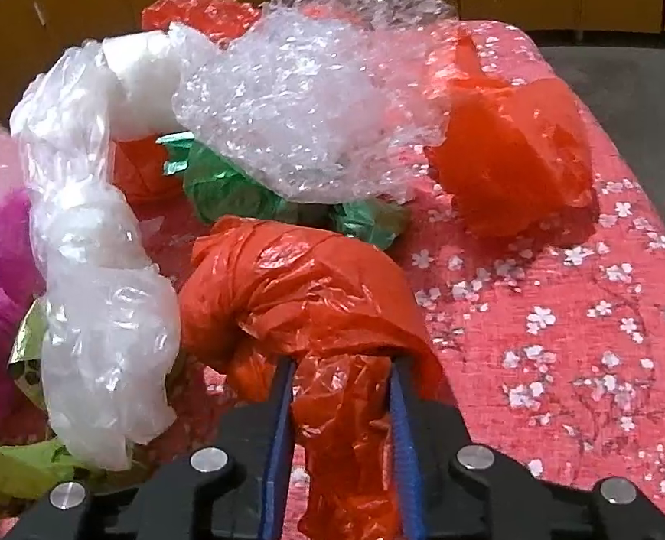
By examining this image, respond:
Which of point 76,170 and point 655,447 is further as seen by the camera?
point 76,170

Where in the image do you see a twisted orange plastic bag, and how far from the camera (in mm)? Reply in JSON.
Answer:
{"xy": [298, 289], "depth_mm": 119}

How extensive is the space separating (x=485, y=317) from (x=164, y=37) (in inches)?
7.24

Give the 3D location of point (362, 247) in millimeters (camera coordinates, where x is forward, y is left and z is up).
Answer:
(129, -8, 6)

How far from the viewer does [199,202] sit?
194mm

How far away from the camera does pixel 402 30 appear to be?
0.13 meters

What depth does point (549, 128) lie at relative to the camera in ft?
0.54

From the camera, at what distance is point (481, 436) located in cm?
13.7

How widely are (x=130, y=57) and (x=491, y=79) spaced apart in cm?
16.7

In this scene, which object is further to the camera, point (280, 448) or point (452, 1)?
point (452, 1)

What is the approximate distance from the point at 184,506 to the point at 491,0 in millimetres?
1664

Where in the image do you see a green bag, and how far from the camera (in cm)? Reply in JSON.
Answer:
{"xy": [222, 190], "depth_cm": 18.8}

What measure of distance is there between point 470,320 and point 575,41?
174.9 cm

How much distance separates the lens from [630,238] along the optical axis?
0.574ft

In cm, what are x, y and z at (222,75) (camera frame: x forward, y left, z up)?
(16.5, 4.2, 7.3)

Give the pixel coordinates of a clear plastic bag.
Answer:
[99, 281]

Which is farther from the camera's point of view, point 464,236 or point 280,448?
point 464,236

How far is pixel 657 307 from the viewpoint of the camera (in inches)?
5.89

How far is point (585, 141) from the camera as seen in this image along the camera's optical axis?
17.3cm

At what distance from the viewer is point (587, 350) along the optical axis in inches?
5.78
